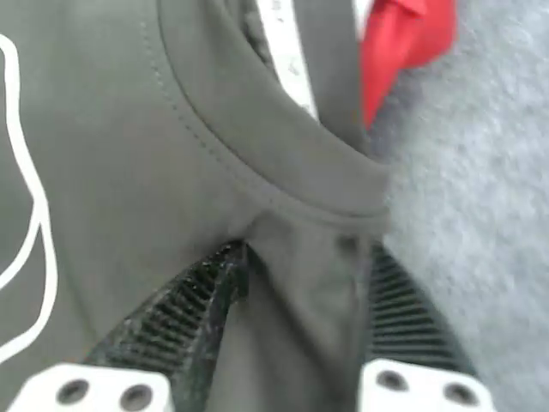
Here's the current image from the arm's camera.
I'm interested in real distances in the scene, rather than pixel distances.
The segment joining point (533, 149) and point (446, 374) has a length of 152 mm.
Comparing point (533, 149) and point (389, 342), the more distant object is point (533, 149).
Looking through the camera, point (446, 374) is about 76 mm away.
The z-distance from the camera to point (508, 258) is 179 mm.
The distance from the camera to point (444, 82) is 188 mm.
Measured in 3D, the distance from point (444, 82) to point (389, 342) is 146 mm.
